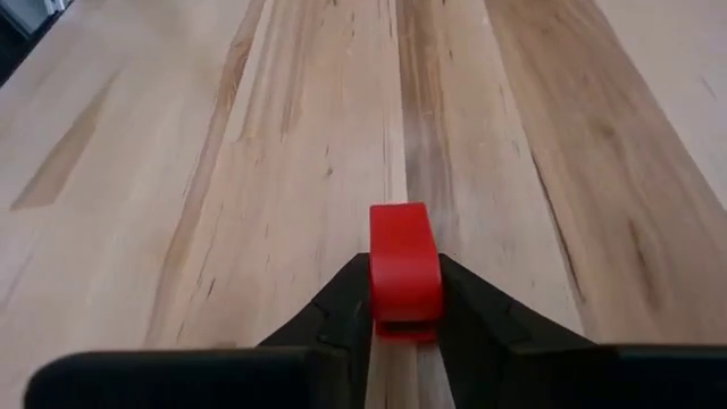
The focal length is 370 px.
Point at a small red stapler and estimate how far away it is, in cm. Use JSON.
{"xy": [406, 267], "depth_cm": 8.9}
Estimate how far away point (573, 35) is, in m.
0.154
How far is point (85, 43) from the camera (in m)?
0.308
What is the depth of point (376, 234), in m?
0.100
